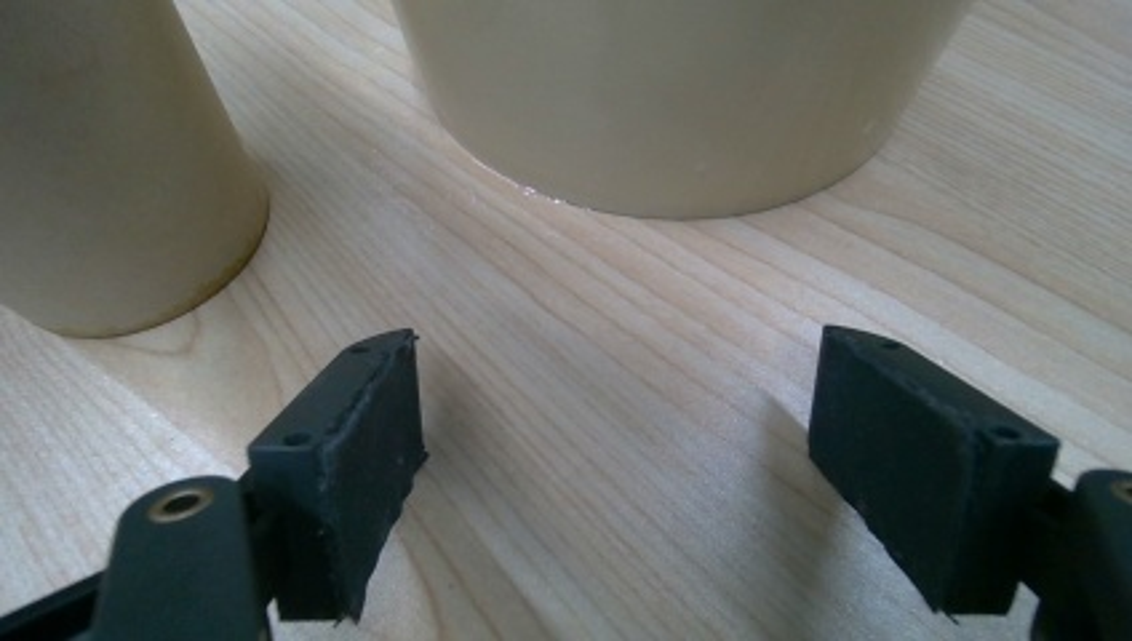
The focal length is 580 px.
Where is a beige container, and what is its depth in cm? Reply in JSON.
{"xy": [658, 108], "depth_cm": 10.6}
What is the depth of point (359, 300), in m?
0.121
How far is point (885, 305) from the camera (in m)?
0.119
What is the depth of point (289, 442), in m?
0.060
